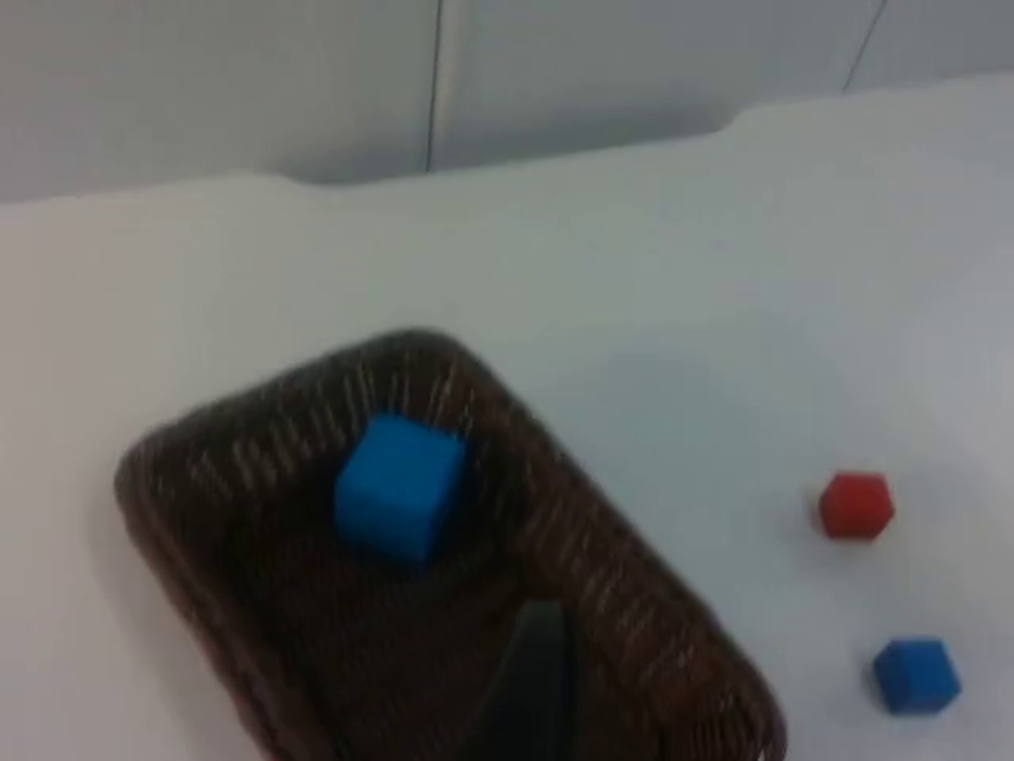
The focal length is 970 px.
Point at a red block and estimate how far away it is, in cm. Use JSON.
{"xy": [856, 504], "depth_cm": 54.7}
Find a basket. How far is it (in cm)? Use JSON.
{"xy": [636, 555], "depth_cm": 45.5}
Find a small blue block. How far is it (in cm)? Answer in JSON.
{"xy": [916, 674], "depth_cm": 48.1}
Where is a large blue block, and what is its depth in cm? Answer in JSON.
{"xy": [398, 487], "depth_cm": 46.6}
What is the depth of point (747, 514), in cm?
56.6
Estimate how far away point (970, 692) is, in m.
0.509
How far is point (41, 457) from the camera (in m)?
0.528
